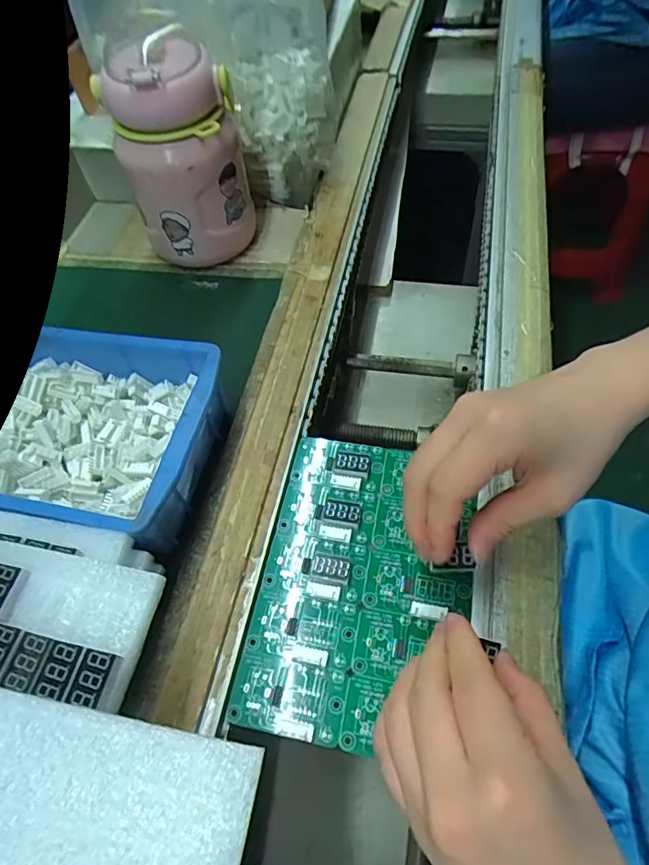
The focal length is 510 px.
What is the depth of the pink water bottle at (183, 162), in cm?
42.3
